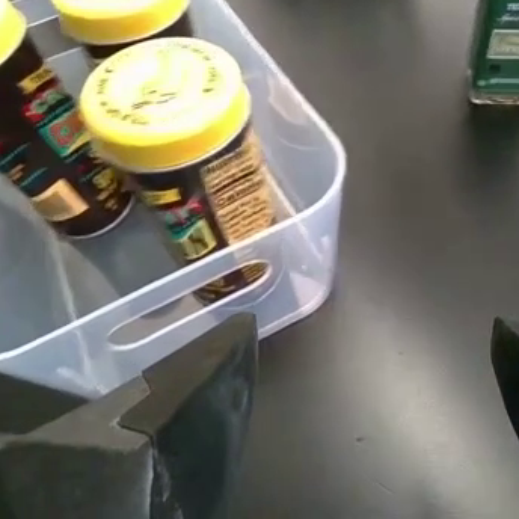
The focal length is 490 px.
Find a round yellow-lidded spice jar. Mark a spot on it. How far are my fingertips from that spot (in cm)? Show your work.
Where the fingertips would meet: pixel (380, 333), depth ≈ 10.9 cm
Round yellow-lidded spice jar: pixel (166, 112), depth ≈ 14.3 cm
Ahead = object depth - fingertip depth = 14.3 - 10.9 = 3.4 cm
Right of the fingertips ≈ -5.9 cm
Down from the fingertips ≈ -5.9 cm
Distance = sqrt(ahead^2 + right^2 + down^2) = sqrt(3.4^2 + (-5.9)^2 + (-5.9)^2) = 9.0 cm
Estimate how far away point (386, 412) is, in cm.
20.5
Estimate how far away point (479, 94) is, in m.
0.295
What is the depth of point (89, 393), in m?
0.187
